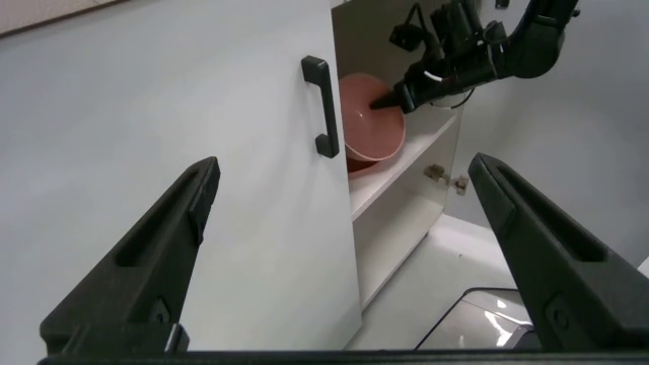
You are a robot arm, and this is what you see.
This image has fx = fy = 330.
farther item, the surface at 297,121 vs the surface at 634,90	The surface at 634,90.
nearer of the surface at 280,161 and the surface at 451,167	The surface at 280,161.
the surface at 467,228 depth estimate	958 millimeters.
